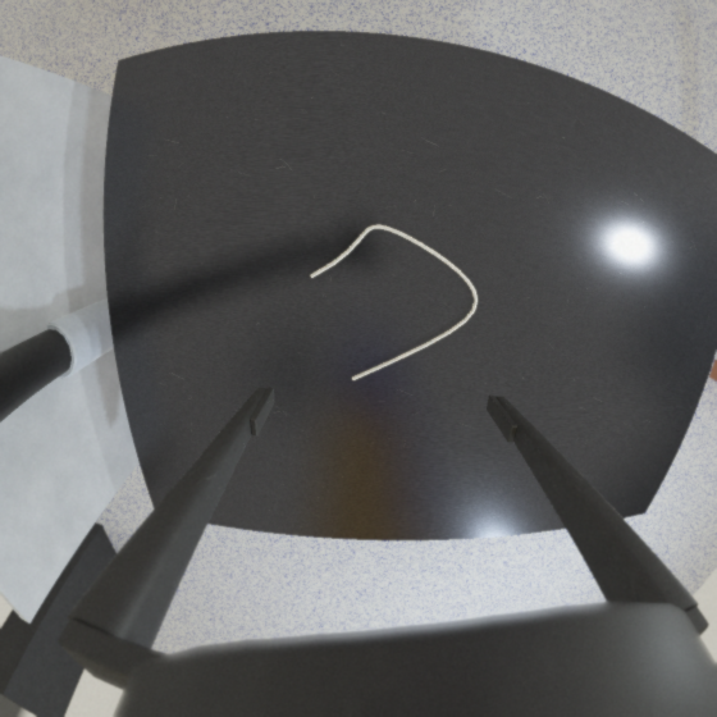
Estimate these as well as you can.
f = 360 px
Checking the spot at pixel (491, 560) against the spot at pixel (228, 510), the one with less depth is the spot at pixel (228, 510).
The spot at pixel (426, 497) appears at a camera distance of 528 mm.
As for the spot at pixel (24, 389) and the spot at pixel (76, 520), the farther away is the spot at pixel (76, 520).
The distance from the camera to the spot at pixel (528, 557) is 1752 mm.
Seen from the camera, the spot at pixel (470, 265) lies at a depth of 403 mm.
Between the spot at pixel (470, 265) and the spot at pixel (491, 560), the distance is 1926 mm.
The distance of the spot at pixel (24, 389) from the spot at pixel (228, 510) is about 367 mm.
